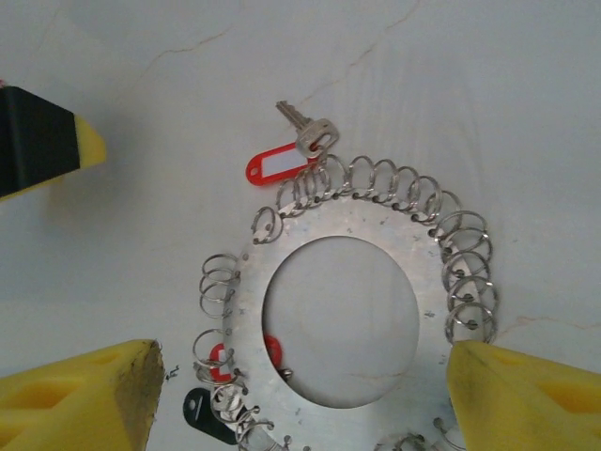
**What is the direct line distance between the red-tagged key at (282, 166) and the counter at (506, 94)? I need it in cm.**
Somewhere around 12.5 cm.

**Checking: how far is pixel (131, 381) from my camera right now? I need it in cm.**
That's 7.9 cm.

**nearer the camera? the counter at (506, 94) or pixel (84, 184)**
The counter at (506, 94) is nearer the lens.

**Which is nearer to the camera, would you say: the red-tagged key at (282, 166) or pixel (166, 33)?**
That would be the red-tagged key at (282, 166).

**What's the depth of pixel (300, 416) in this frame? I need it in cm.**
It's about 19.3 cm away.

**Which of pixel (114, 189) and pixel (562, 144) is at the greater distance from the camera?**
Pixel (114, 189) sits farther back.

